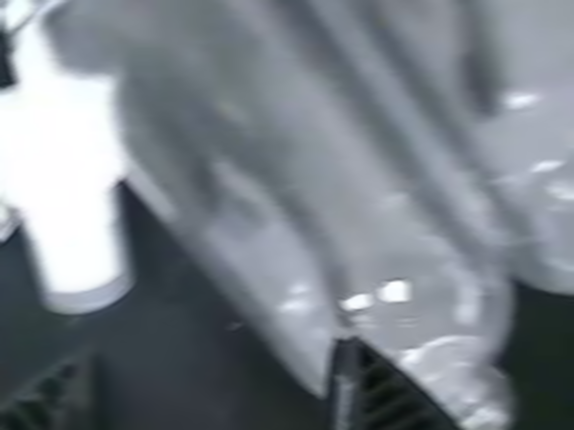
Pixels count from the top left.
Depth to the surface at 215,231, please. 172 millimetres
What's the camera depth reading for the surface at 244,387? 191 millimetres
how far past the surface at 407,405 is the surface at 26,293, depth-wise 59 millimetres
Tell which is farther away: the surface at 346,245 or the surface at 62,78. the surface at 346,245
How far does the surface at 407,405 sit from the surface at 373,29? 73 millimetres
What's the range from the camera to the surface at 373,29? 157 millimetres
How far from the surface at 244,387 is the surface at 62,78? 83 millimetres
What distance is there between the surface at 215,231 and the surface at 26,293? 45 millimetres
